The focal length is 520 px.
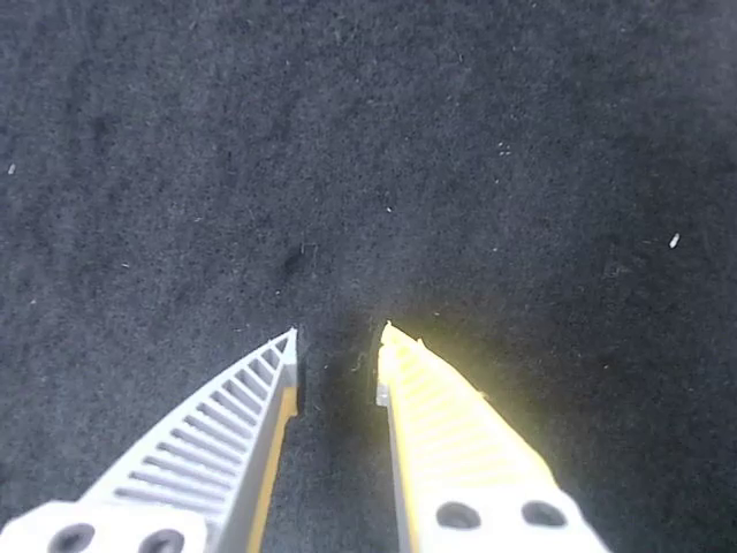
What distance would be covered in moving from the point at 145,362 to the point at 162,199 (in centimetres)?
4.4

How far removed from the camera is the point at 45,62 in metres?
0.143

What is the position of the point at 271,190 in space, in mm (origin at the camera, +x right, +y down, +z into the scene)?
(-23, -21, 140)

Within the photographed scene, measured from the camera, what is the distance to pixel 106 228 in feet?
0.464

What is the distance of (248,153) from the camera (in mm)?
141

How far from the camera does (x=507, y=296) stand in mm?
139

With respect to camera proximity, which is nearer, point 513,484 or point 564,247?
point 513,484

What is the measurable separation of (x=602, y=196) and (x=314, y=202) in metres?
0.076

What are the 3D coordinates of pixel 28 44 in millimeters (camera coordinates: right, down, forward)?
(-90, -62, 143)

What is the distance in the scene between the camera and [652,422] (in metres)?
0.138

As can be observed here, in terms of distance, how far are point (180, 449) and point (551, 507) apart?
57mm

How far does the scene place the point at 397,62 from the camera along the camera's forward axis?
141 mm

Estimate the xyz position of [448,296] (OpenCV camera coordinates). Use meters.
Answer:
(0.025, 0.007, 0.139)

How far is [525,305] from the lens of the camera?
0.454 ft

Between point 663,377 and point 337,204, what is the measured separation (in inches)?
3.82

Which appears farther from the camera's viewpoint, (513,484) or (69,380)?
(69,380)

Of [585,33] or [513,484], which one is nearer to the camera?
[513,484]

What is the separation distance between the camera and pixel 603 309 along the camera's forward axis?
0.454 ft

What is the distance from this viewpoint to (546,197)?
0.139 m

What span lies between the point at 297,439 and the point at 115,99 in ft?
0.339
